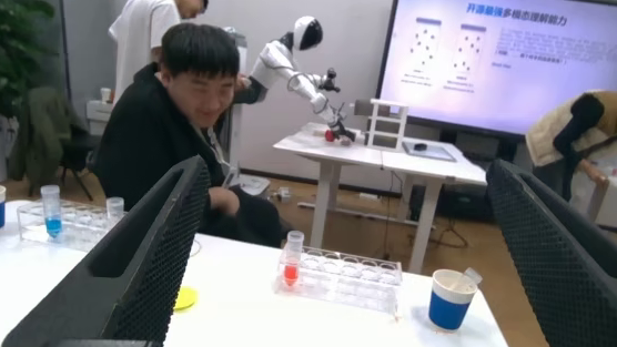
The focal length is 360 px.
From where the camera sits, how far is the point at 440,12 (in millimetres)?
2864

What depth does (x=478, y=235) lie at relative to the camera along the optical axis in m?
2.98

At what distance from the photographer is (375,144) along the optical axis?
7.588 feet

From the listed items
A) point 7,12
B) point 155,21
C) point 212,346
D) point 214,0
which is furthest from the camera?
point 214,0

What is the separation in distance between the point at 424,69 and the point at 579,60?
3.877 feet

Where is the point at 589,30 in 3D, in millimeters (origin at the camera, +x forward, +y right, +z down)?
(2682, 2151, -1094)

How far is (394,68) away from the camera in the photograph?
3024mm

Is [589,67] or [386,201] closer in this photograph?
[589,67]

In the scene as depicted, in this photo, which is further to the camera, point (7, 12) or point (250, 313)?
point (7, 12)

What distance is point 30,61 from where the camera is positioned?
2874mm

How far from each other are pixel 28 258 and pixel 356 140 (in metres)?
2.00

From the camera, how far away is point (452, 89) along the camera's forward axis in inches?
117.53

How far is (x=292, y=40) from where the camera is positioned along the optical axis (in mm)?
2293

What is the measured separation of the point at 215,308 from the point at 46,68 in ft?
11.27

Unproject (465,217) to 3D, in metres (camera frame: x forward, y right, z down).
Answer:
(3.322, 1.484, 0.419)

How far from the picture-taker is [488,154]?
126.24 inches

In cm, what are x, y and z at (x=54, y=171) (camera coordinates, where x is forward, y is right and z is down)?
(264.8, -182.9, -1.4)

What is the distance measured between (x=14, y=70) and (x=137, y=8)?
1.74m

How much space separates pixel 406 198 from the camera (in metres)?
2.97

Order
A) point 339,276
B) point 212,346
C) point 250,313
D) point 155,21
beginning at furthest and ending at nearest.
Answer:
point 155,21, point 339,276, point 250,313, point 212,346

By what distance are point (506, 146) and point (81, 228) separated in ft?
10.73

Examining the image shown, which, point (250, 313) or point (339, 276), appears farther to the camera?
point (339, 276)

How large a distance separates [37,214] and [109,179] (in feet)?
0.63
